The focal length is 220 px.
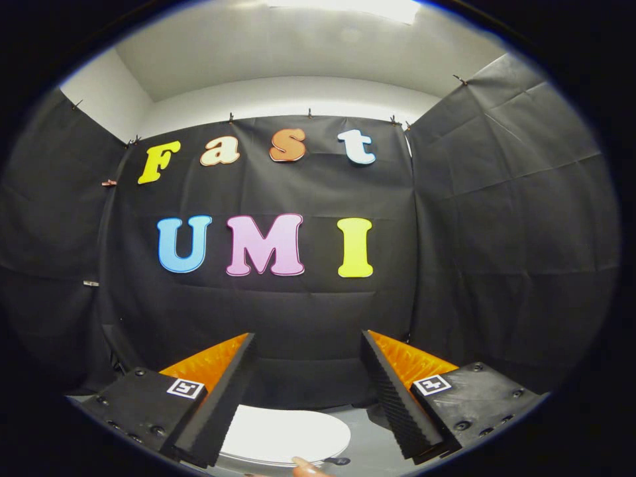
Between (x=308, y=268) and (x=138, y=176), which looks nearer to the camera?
(x=308, y=268)

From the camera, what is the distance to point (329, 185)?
3.371 feet

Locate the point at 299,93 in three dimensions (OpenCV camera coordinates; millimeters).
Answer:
(-123, -1267, 1285)

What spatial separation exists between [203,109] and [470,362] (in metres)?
2.385

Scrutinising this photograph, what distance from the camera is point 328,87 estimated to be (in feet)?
4.231

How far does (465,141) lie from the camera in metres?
0.708

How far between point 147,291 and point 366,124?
167.3 centimetres

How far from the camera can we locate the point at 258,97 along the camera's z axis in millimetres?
1273

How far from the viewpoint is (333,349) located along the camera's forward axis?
32.58 inches

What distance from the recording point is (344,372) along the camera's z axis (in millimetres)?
801

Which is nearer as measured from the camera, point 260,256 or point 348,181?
point 260,256

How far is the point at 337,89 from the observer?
50.52 inches

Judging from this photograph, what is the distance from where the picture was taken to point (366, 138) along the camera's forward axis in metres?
1.103

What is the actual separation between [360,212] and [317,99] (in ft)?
3.518

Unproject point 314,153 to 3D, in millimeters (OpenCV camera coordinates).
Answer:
(-16, -521, 1078)

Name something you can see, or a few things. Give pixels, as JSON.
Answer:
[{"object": "toilet lid", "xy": [284, 434]}]

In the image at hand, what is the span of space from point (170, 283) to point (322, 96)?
1698 mm

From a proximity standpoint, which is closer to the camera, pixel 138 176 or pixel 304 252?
pixel 304 252
